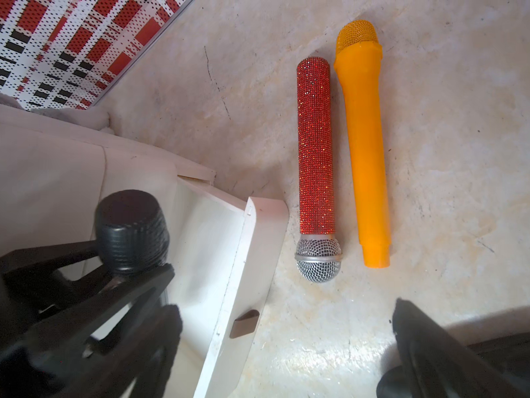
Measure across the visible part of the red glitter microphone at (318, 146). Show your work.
Physical size ≈ 23.3 cm
Opposite edges: (318, 57), (318, 282)
Size in the image = 282 - 57 = 225 px
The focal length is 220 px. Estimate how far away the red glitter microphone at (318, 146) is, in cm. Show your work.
Depth = focal length * physical size / size in the image = 220 * 23.3 / 225 = 22.8 cm
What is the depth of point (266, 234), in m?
0.25
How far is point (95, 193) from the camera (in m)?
0.20
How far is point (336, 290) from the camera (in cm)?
26.0
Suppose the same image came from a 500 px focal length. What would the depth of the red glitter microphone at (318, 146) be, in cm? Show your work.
Depth = focal length * physical size / size in the image = 500 * 23.3 / 225 = 51.8 cm
